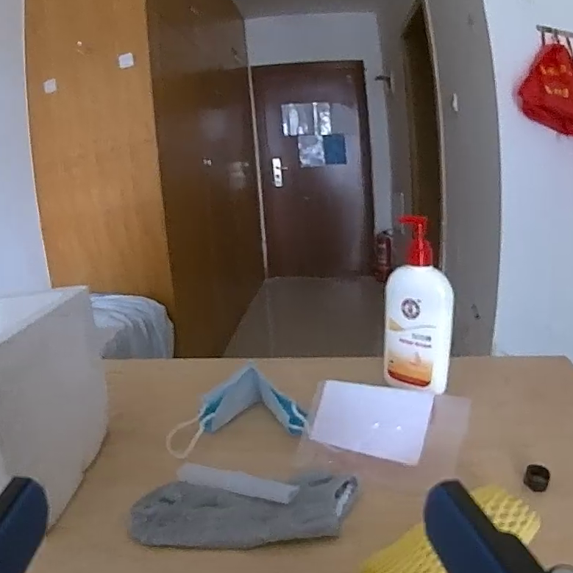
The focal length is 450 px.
**Sweeping your gaze from the left side of the picture, which of the blue face mask or the lotion pump bottle near (418, 324) would you notice earlier? Format: JSON**
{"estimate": "the blue face mask"}

**Starting above the white card near (375, 421), does the gripper need to move right in the image to reach the blue face mask? Format: JSON**
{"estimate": "no"}

**Using pixel coordinates with the origin at the top-left corner, does the white foam strip have a smaller x value than the white card near (375, 421)? Format: JSON**
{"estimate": "yes"}

**Which side of the image centre has room free of the lotion pump bottle near (418, 324), right or left? Format: JSON**
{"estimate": "left"}

**If someone viewed this photo upside down, would the lotion pump bottle near (418, 324) look higher than the white foam strip to them? Format: JSON**
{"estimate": "no"}

**Splitting the photo down the middle, which half would be wrong to throw away if the small black cap near (535, 477) is needed, right or left? Format: JSON**
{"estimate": "right"}

